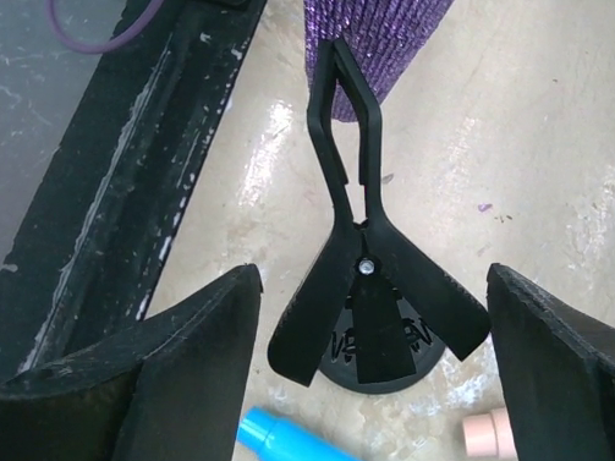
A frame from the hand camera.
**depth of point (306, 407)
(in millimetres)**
Depth: 378 millimetres.

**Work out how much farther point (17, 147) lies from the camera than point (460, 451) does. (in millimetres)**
84 millimetres behind.

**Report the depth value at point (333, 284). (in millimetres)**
That's 119 millimetres.

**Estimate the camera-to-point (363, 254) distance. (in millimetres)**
It's roughly 119 millimetres from the lens.

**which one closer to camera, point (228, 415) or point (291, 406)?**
I'd say point (228, 415).

